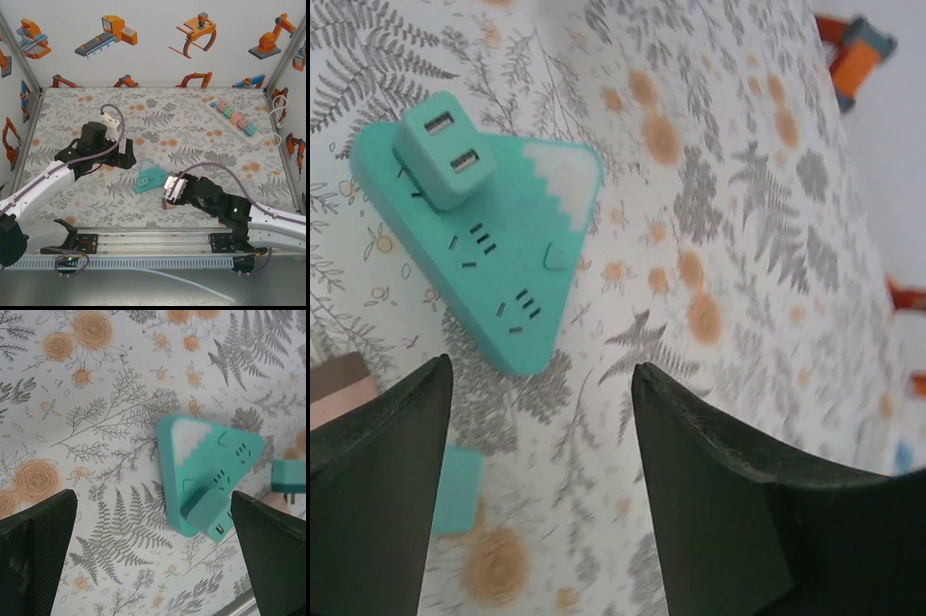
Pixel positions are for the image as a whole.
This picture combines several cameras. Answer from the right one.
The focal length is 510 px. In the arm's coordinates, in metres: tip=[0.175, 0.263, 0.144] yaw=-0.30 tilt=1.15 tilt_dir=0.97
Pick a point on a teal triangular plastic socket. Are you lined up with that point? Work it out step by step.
Teal triangular plastic socket: at (506, 256)
Going straight down, the gripper lands at: (399, 384)
Error right in the image ≈ 0.041 m
Error up in the image ≈ 0.066 m
Image right, in the arm's axes = (cos(yaw), sin(yaw)) = (cos(-0.30), sin(-0.30)) = (0.955, -0.296)
Image up, in the arm's axes = (-sin(yaw), cos(yaw)) = (0.296, 0.955)
Move = error right × image right + error up × image up = 0.041 × (0.955, -0.296) + 0.066 × (0.296, 0.955) = (0.059, 0.051) m
Goal = tip + move = (0.175, 0.263) + (0.059, 0.051) = (0.234, 0.314) m
Distance to move = √(0.059² + 0.051²) = 0.078 m
Lined up (within 0.02 m)? 0.078 ≥ 0.02, so no
